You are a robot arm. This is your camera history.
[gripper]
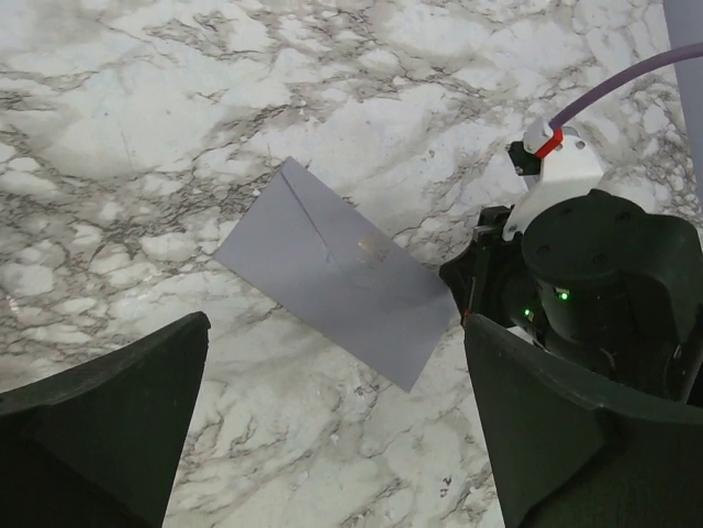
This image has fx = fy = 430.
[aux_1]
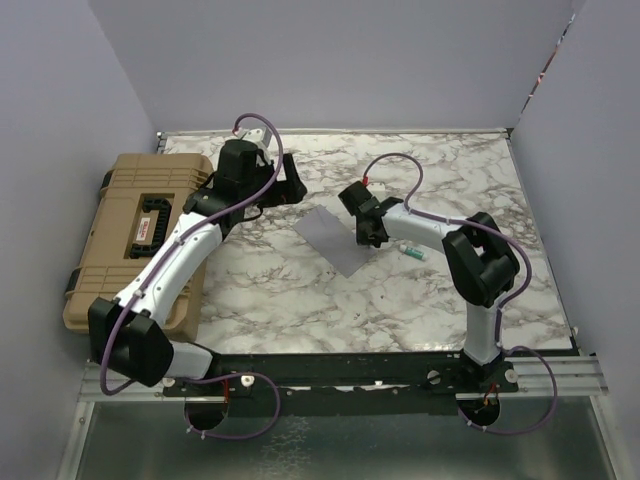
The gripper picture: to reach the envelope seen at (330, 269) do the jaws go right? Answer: No.
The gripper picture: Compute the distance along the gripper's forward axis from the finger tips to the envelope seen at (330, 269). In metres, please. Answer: 0.166 m.
